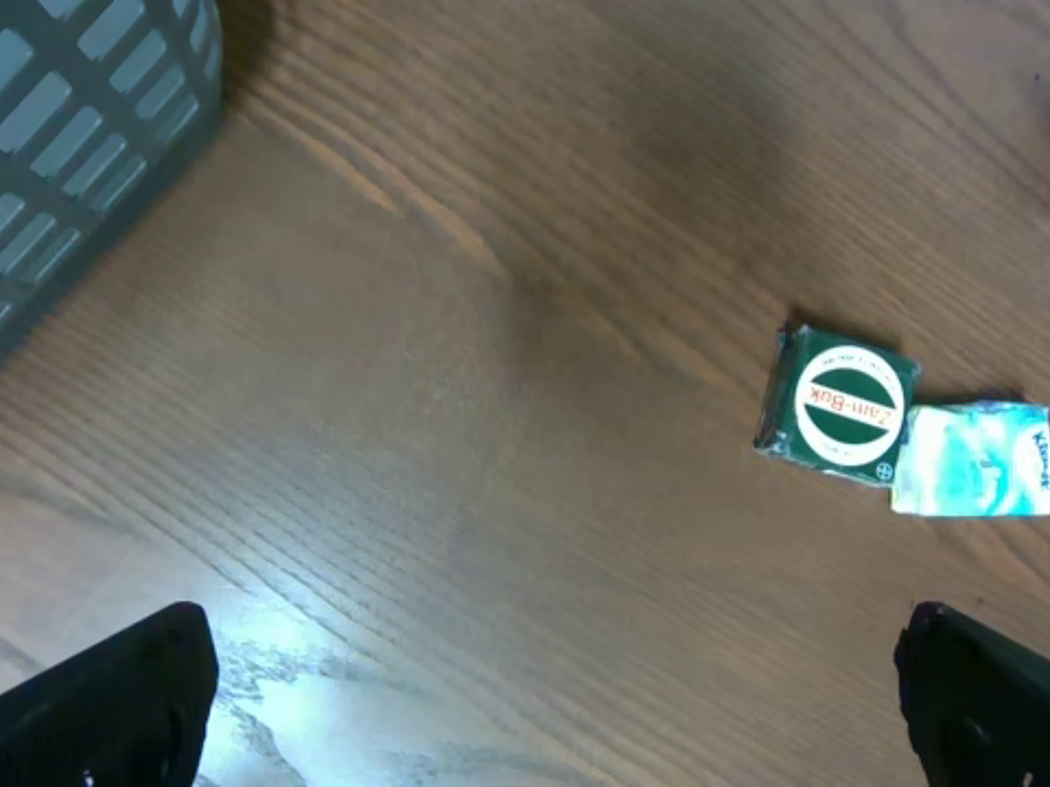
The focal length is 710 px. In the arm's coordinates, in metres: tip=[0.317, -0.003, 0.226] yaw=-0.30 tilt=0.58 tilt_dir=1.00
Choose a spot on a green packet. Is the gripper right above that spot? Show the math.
Green packet: pixel (838, 394)
Going straight down, the gripper lands at: (457, 519)
Error right in the image ≈ 0.174 m
Error up in the image ≈ 0.060 m
Image right, in the arm's axes = (cos(yaw), sin(yaw)) = (cos(-0.30), sin(-0.30)) = (0.955, -0.296)
Image up, in the arm's axes = (-sin(yaw), cos(yaw)) = (0.296, 0.955)
Move = error right × image right + error up × image up = 0.174 × (0.955, -0.296) + 0.060 × (0.296, 0.955) = (0.184, 0.006) m
Target = tip + move = (0.317, -0.003) + (0.184, 0.006) = (0.501, 0.003) m
Distance to move = √(0.184² + 0.006²) = 0.184 m
Lined up (within 0.02 m)? 0.184 ≥ 0.02, so no
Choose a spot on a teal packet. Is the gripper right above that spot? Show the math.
Teal packet: pixel (974, 471)
Going straight down, the gripper lands at: (457, 519)
Error right in the image ≈ 0.239 m
Error up in the image ≈ 0.026 m
Image right, in the arm's axes = (cos(yaw), sin(yaw)) = (cos(-0.30), sin(-0.30)) = (0.955, -0.296)
Image up, in the arm's axes = (-sin(yaw), cos(yaw)) = (0.296, 0.955)
Move = error right × image right + error up × image up = 0.239 × (0.955, -0.296) + 0.026 × (0.296, 0.955) = (0.236, -0.046) m
Target = tip + move = (0.317, -0.003) + (0.236, -0.046) = (0.553, -0.049) m
Distance to move = √(0.236² + (-0.046)²) = 0.240 m
Lined up (within 0.02 m)? 0.240 ≥ 0.02, so no
